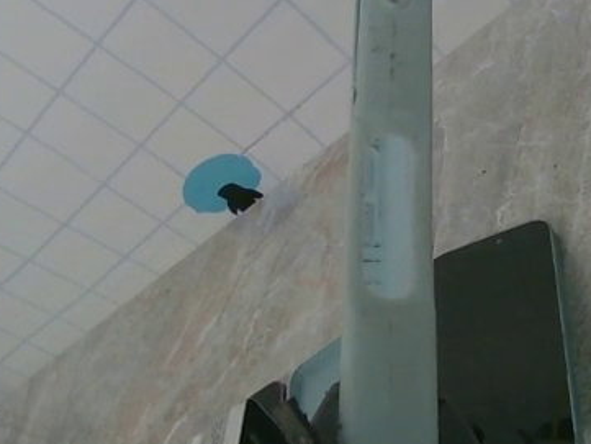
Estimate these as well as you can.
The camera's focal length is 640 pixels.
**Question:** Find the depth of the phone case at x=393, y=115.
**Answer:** It's roughly 3 in from the lens.

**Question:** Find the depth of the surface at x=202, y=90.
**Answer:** It's roughly 22 in from the lens.

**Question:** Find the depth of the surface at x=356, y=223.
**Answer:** It's roughly 3 in from the lens.

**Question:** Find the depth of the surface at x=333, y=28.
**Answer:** It's roughly 20 in from the lens.

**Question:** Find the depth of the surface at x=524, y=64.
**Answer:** It's roughly 16 in from the lens.

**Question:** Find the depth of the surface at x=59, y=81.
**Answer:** It's roughly 22 in from the lens.

